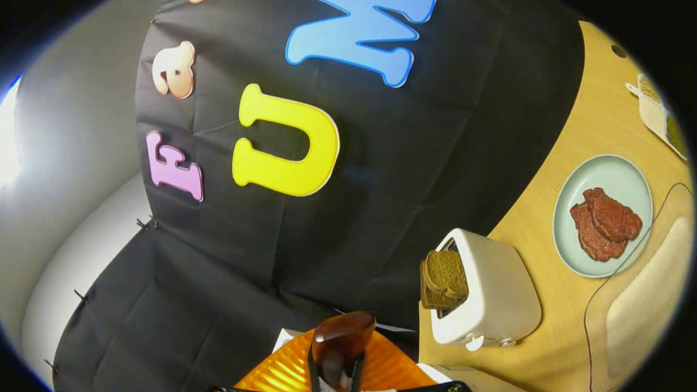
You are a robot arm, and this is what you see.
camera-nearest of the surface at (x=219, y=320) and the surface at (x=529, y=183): the surface at (x=529, y=183)
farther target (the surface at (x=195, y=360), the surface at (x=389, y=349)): the surface at (x=195, y=360)
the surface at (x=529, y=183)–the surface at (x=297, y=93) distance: 23.1 inches
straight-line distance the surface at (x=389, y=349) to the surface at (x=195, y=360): 35.4 inches
